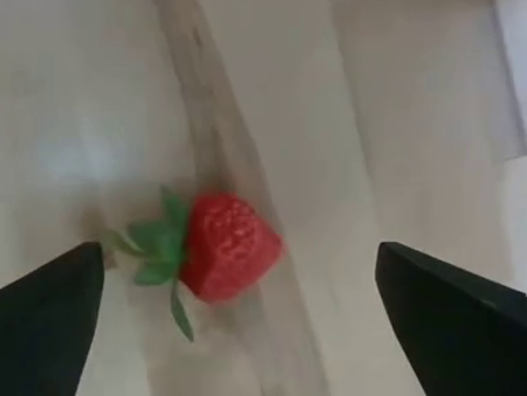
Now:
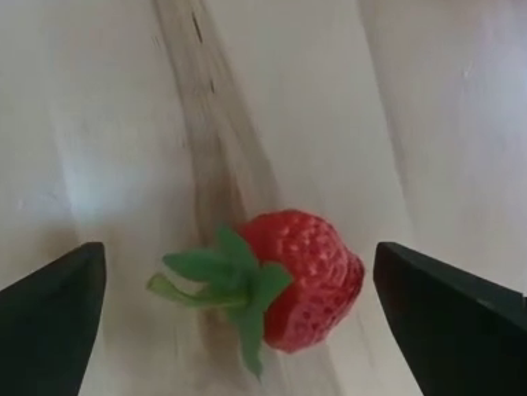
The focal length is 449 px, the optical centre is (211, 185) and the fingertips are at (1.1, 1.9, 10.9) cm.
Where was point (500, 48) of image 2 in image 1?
[452, 54]
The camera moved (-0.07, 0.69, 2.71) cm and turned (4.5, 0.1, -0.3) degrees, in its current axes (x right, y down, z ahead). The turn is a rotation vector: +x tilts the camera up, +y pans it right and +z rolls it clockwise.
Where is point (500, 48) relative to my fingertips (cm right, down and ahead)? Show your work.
Match in image 1: (452, 54)
Lens distortion: small
Without the rotation = (452, 54) rotated by (-4.5, -0.1, 0.3) degrees = (447, 93)
Disparity in x = 447 - 500 = -53 px
Pixels from centre = 447 - 211 = 236 px
Depth = (focal length * move right - pixels from centre * move ahead) / disparity = (449 * (-0.07) - 236 * 2.71) / (-53) = (-31.43 - 639.56) / (-53) = -670.99 / (-53) = 12.7 cm
Right of the camera = (x - centre x) * depth / focal length = (500 - 211) * 12.7 / 449 = 8.2 cm
Down from the camera = (y - centre y) * depth / focal length = (48 - 185) * 12.7 / 449 = -3.9 cm
Offset = (right, down, depth) - fingertips = (8.2, -3.9, 12.7) - (1.1, 1.9, 10.9) = (7.1, -5.8, 1.8) cm
Between the fingers? no
